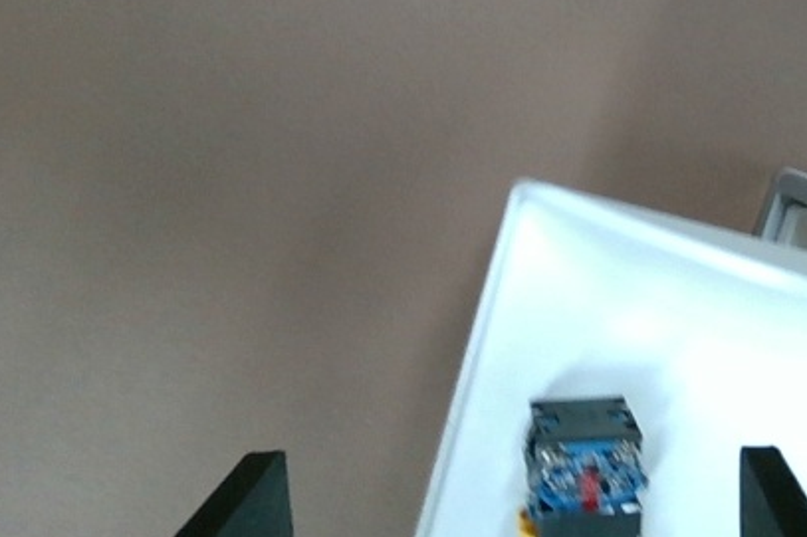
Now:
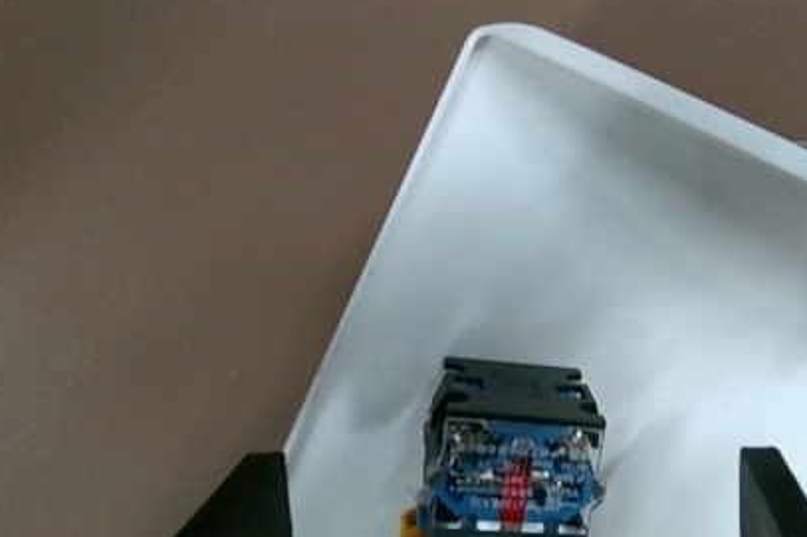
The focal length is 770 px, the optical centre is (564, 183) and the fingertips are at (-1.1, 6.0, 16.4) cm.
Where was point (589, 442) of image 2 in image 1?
[635, 447]
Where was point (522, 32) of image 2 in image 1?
[550, 193]
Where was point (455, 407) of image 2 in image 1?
[541, 437]
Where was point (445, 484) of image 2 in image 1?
[542, 488]
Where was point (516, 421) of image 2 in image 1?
[582, 441]
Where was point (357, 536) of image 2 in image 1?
[489, 528]
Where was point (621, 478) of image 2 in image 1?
[666, 467]
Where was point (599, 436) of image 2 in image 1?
[640, 443]
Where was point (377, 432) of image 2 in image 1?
[493, 458]
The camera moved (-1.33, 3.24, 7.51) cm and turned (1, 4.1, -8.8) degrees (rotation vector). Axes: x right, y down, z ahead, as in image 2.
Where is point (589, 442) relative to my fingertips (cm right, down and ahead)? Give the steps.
In image 1: (635, 447)
Lens distortion: small
Without the rotation = (635, 447) rotated by (-1, -4.1, 8.8) degrees = (538, 465)
Shift in x = 538 - 589 = -51 px
Pixels from centre = 538 - 564 = -26 px
Depth = (focal length * move right - pixels from centre * move ahead) / shift = (770 * (-1.33) - (-26) * 7.51) / (-51) = (-1024.1 - (-195.26)) / (-51) = -828.84 / (-51) = 16.3 cm
Right of the camera = (x - centre x) * depth / focal length = (589 - 564) * 16.3 / 770 = 0.5 cm
Down from the camera = (y - centre y) * depth / focal length = (442 - 183) * 16.3 / 770 = 5.5 cm
From the fingertips = (right, down, depth) - fingertips = (0.5, 5.5, 16.3) - (-1.1, 6.0, 16.4) = (1.6, -0.5, -0.1) cm
If I closed now, would that point be between the fingertips? yes
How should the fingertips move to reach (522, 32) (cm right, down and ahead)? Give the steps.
In image 1: (550, 193)
Lens distortion: small
Without the rotation = (550, 193) rotated by (-1, -4.1, 8.8) degrees = (493, 200)
Shift in y = 200 - 32 = 168 px
Pixels from centre = 200 - 183 = 17 px
Depth = (focal length * move down - pixels from centre * move ahead) / shift = (770 * 3.24 - 17 * 7.51) / 168 = (2494.8 - 127.67) / 168 = 2367.13 / 168 = 14.1 cm
Right of the camera = (x - centre x) * depth / focal length = (522 - 564) * 14.1 / 770 = -0.8 cm
Down from the camera = (y - centre y) * depth / focal length = (32 - 183) * 14.1 / 770 = -2.8 cm
From the fingertips = (right, down, depth) - fingertips = (-0.8, -2.8, 14.1) - (-1.1, 6.0, 16.4) = (0.3, -8.8, -2.3) cm
If I closed now, would that point be between the fingertips? no
